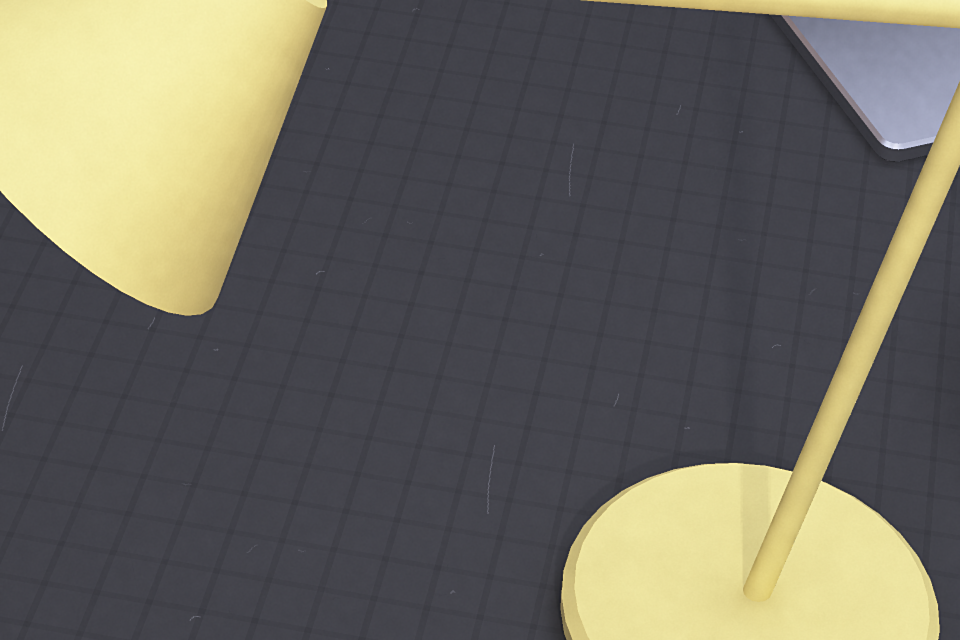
The point at (378, 227) lies at roughly 1.203m from the camera.
The depth at the point at (762, 607) is 1.010m.
In this photo, of the point at (926, 28) and the point at (657, 585), the more distant one is the point at (926, 28).
In camera coordinates, the point at (363, 66) has a depth of 1.297m.
Relative to the camera, the point at (5, 213) sits at a depth of 1.198m.
From the lens, the point at (47, 483) is about 1.068m away.
